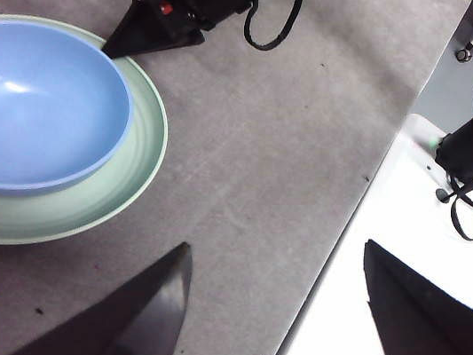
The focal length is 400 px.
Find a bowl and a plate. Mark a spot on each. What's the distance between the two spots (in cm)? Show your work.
Bowl: pixel (43, 102), depth ~ 32.0 cm
Plate: pixel (138, 156), depth ~ 33.4 cm
Gap in the image plane ~ 8.2 cm
Depth gap = 33.4 - 32.0 = 1.4 cm
Distance = sqrt(gap in the image plane**2 + depth gap**2) = sqrt(8.2**2 + 1.4**2) = 8.3 cm
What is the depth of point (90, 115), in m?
0.328
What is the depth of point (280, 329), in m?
0.326
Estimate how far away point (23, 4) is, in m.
0.374
